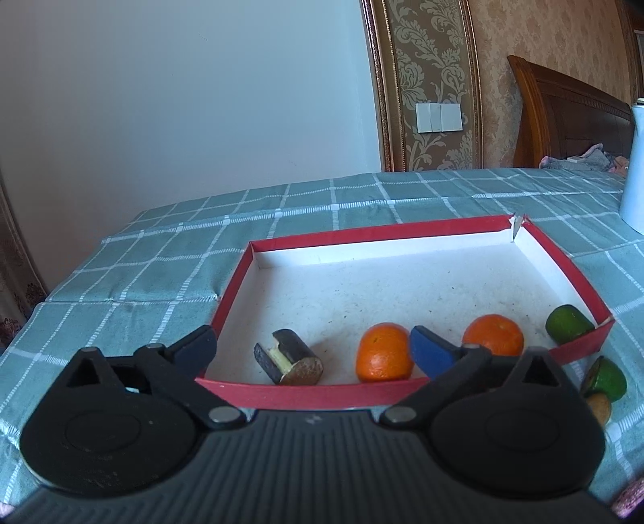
<question>In this photo, does the white floor seen at (402, 282) lie less than 100 millimeters from the point the shot was taken from?</question>
<answer>no</answer>
<question>In this photo, does the orange seen at (384, 357) lie less than 69 millimeters from the point the shot was taken from?</question>
<answer>no</answer>
<question>In this photo, does the spot at pixel (462, 299) lie less than 400 millimeters from the point the shot was taken from?</question>
<answer>yes</answer>
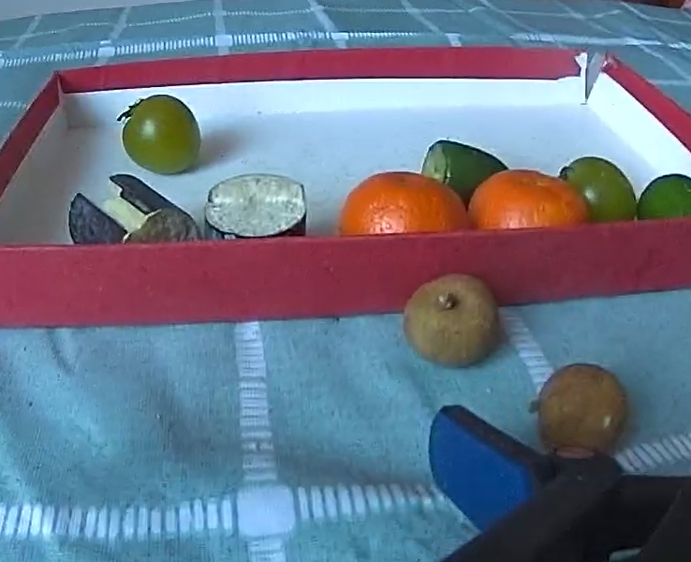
<question>In this photo, does the red tray seen at (360, 269) lie less than 500 millimeters from the point the shot was taken from?</question>
<answer>yes</answer>
<question>In this photo, does the green tomato seen at (162, 133) lie less than 500 millimeters from the point the shot was taken from?</question>
<answer>yes</answer>
<question>In this photo, does the spot at pixel (676, 362) lie less than 500 millimeters from the point the shot was taken from?</question>
<answer>yes</answer>
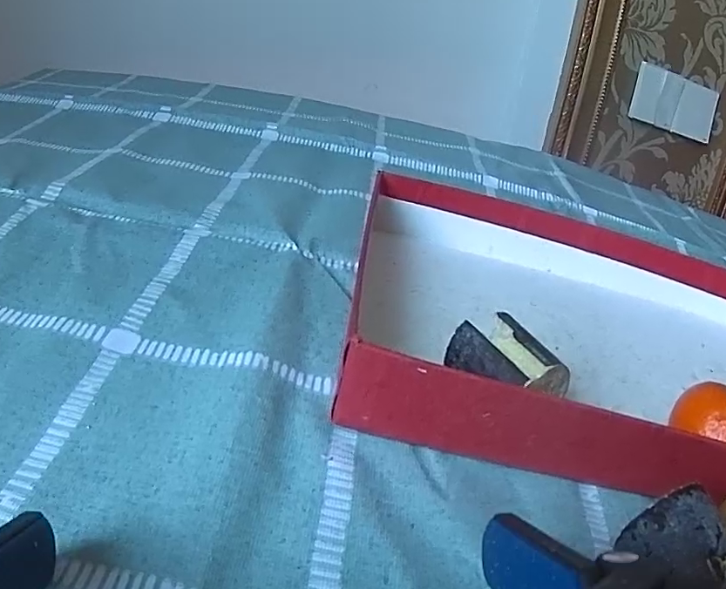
<question>In this photo, does the spot at pixel (559, 319) lie less than 450 millimeters from the point the shot was taken from?</question>
<answer>yes</answer>
<question>In this photo, does the spot at pixel (656, 64) lie less than 300 millimeters from the point the shot was taken from?</question>
<answer>no</answer>
<question>In this photo, does the spot at pixel (565, 472) lie less than 100 millimeters from the point the shot was taken from?</question>
<answer>no</answer>
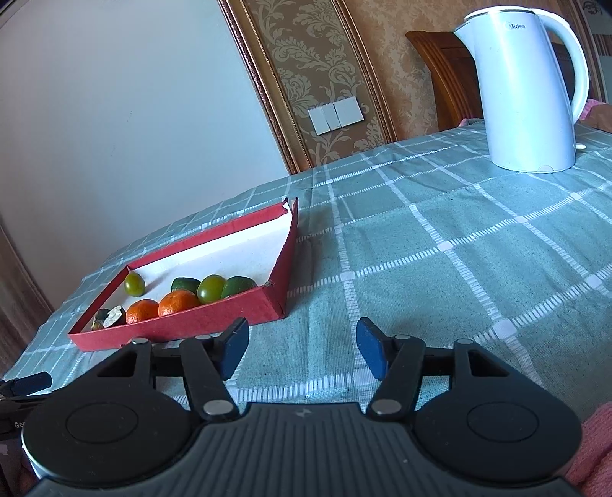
<question>In this photo, does the tray seen at (183, 325) lie less than 130 millimeters from the point the shot was taken from?</question>
<answer>no</answer>
<question>In this photo, does the green checked tablecloth seen at (440, 244) lie less than 400 millimeters from the point the shot was taken from?</question>
<answer>yes</answer>
<question>In this photo, does the tomato seen at (134, 284) lie less than 210 millimeters from the point the shot was taken from?</question>
<answer>no</answer>
